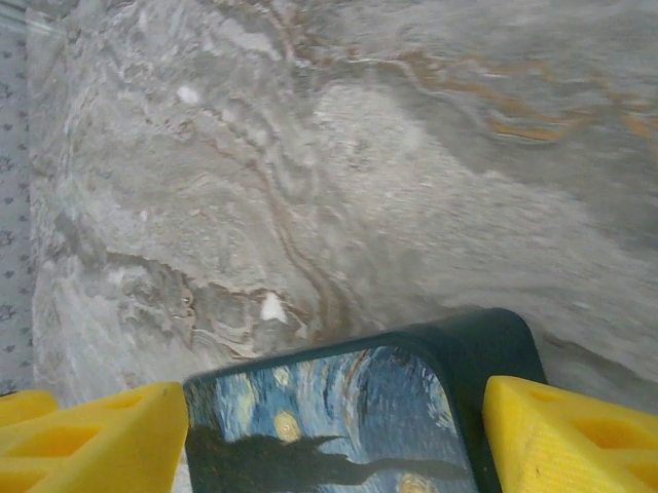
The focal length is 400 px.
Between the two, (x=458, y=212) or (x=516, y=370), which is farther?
(x=458, y=212)

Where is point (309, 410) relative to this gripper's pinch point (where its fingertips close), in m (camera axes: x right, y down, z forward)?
(-0.007, 0.013, 0.026)

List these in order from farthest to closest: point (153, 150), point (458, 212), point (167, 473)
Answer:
point (153, 150), point (458, 212), point (167, 473)

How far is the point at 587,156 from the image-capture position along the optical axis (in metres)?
0.137

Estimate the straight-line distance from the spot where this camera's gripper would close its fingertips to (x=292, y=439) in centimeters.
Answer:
4.0

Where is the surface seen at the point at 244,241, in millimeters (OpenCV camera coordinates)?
(-56, -3, 260)

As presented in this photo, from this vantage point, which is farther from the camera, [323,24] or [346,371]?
[323,24]

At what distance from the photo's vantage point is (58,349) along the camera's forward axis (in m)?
0.506

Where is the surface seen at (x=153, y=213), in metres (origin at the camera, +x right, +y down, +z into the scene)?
(-0.149, -0.029, 0.338)

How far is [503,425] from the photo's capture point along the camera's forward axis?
0.085m

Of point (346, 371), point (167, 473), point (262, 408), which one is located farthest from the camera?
point (262, 408)

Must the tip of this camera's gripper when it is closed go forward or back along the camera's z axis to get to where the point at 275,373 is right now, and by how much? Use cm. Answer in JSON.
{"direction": "forward", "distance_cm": 3.6}

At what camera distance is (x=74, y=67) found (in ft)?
1.514

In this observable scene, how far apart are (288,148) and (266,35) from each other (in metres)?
0.075

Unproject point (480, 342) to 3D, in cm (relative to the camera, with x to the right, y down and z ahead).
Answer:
(4.2, 2.7, 11.2)

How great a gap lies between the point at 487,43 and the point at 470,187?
0.188 feet

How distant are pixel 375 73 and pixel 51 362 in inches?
22.02

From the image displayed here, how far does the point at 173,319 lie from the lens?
31.8 cm

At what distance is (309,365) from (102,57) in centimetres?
43.4

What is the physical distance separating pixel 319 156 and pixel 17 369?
68.0 cm

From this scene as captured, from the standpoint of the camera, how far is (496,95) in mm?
157

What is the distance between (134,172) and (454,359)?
350 millimetres

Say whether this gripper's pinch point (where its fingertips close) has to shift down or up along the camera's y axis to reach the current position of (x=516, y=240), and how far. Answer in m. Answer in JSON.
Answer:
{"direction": "up", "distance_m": 0.038}

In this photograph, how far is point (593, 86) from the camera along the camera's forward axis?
136mm

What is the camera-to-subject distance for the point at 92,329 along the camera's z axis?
429mm

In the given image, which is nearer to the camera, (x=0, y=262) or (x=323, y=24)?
(x=323, y=24)

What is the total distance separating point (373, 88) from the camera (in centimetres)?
19.4
